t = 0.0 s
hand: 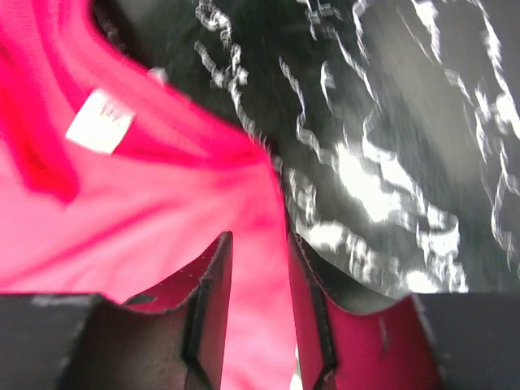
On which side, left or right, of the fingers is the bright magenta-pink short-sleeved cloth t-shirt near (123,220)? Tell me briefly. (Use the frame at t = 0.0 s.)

Hmm, left.

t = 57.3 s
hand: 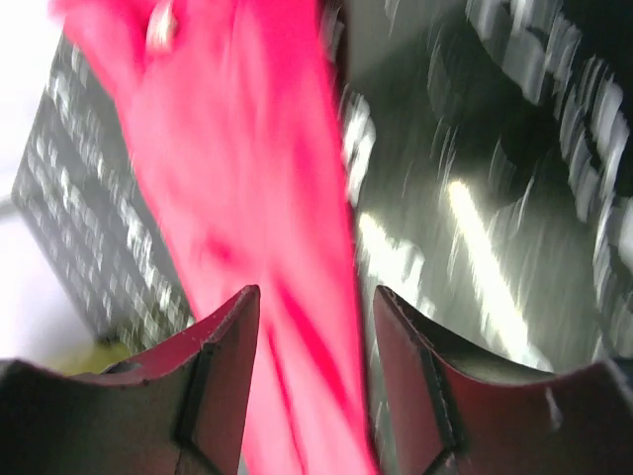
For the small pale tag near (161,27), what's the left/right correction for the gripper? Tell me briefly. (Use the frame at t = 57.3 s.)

That's 0.102 m to the left.

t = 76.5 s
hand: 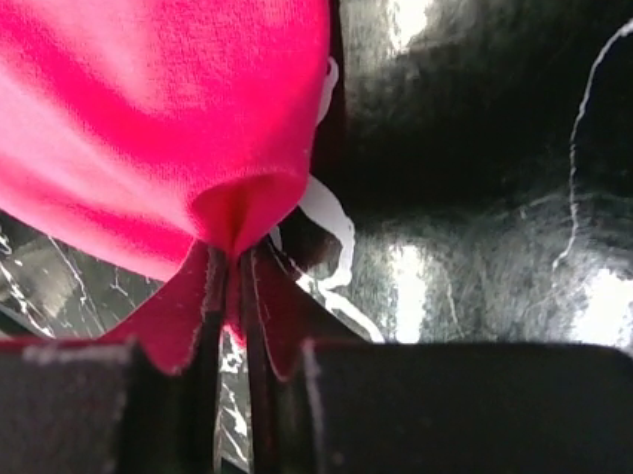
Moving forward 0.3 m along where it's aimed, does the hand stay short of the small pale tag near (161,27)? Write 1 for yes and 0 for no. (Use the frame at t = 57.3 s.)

0

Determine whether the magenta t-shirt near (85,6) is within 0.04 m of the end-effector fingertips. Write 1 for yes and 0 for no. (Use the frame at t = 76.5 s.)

0

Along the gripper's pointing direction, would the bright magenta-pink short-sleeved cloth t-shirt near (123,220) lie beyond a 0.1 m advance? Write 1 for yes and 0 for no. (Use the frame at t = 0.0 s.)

0

